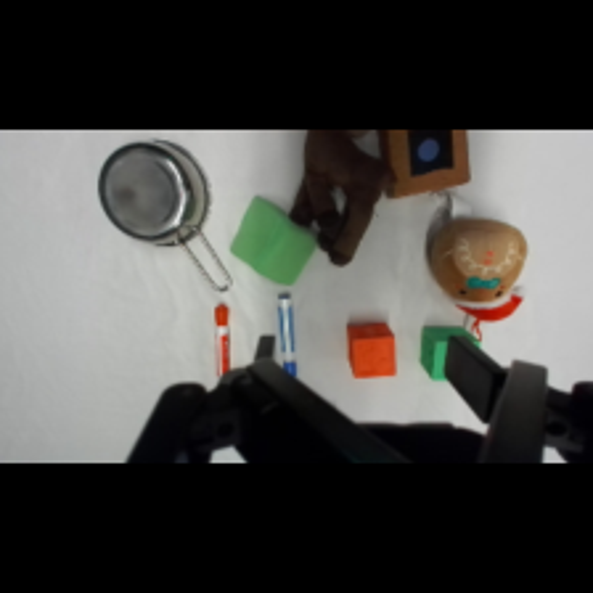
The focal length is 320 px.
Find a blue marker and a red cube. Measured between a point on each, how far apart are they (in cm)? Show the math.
Blue marker: at (287, 332), depth ≈ 45.4 cm
Red cube: at (371, 348), depth ≈ 42.3 cm
Gap in the image plane ≈ 11.4 cm
Depth gap = 45.4 - 42.3 = 3.1 cm
Total distance = √(gap in the image plane² + depth gap²) = √(11.4² + 3.1²) = 11.8 cm
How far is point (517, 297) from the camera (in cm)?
39.9
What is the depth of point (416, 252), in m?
0.436
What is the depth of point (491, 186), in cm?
41.1
